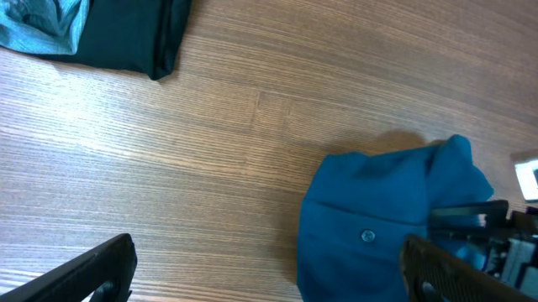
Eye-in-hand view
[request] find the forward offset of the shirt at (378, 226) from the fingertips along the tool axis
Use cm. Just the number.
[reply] 14.1
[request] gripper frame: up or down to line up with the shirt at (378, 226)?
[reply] down
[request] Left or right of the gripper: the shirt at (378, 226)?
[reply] right
